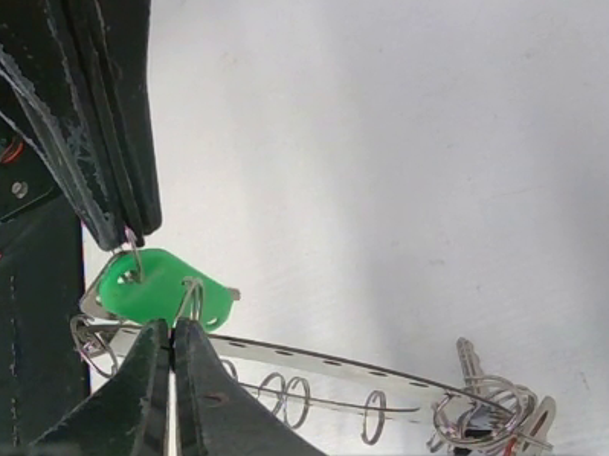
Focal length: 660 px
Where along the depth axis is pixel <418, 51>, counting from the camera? Approx. 40.6 cm.
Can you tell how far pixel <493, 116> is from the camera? Approx. 37.1 cm.
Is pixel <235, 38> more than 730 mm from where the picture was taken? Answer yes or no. No.
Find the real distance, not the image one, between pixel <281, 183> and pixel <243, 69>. Approx. 10.1 cm.
